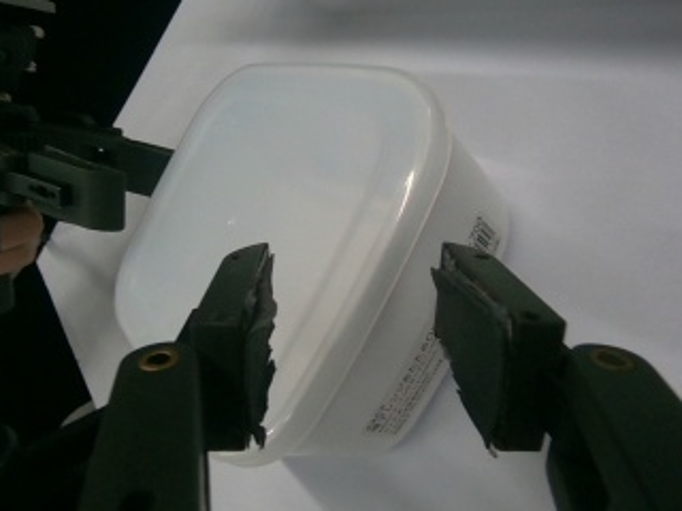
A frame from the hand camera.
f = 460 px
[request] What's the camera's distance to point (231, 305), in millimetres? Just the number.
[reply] 77
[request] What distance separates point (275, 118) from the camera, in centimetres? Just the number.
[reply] 14.9
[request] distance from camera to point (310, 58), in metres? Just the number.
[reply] 0.270
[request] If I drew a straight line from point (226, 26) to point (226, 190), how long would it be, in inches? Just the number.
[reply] 10.3
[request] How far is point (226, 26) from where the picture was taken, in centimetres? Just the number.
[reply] 35.8
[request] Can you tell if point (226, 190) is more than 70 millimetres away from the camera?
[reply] yes
